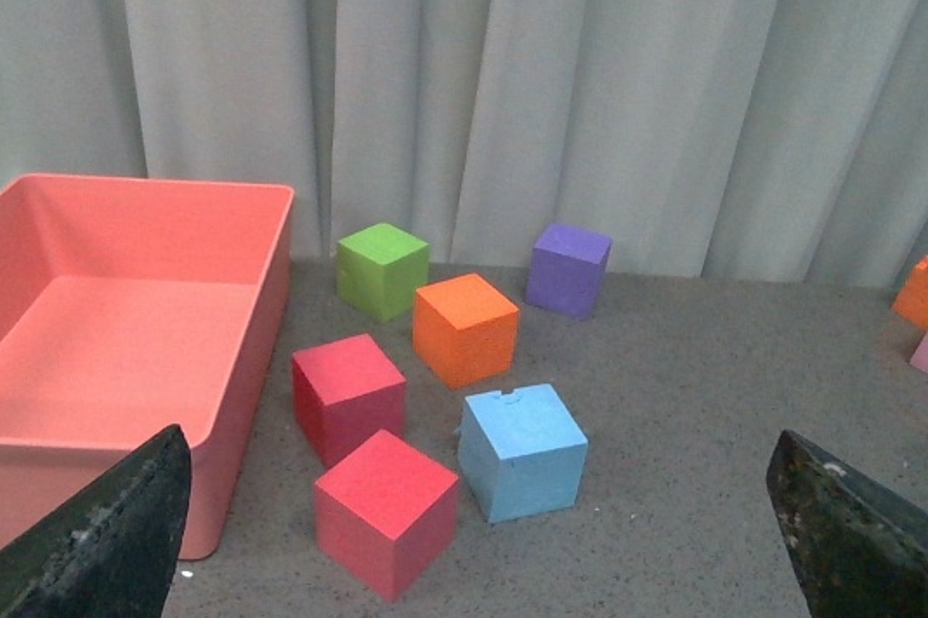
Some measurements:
> What's the as-the-crow-flies distance from the purple cube located at column 571, row 256 to the pink cube located at column 385, row 506? Use cm.
Going straight from the purple cube located at column 571, row 256 to the pink cube located at column 385, row 506 covers 33 centimetres.
> How much is the width of the purple cube located at column 571, row 256? Use cm.
In reality, the purple cube located at column 571, row 256 is 7 centimetres wide.
> open gripper how much for the pink cube located at column 385, row 506? Use cm.
The physical width of the pink cube located at column 385, row 506 comes out to 8 centimetres.
> Please identify which of the pink cube located at column 385, row 506 and the purple cube located at column 571, row 256 is nearest the camera.
Between the pink cube located at column 385, row 506 and the purple cube located at column 571, row 256, the one more in the foreground is the pink cube.
